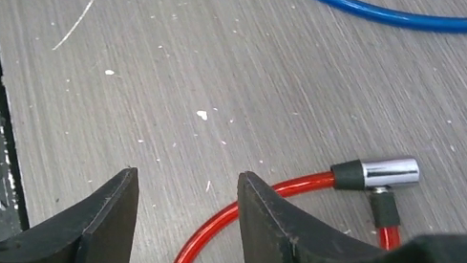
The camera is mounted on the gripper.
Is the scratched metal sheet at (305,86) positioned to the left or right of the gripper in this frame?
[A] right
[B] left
[A]
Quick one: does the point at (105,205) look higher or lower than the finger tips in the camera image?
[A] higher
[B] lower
[B]
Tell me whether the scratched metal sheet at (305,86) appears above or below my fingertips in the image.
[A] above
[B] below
[A]
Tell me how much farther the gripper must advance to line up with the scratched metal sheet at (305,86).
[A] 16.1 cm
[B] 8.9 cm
[A]
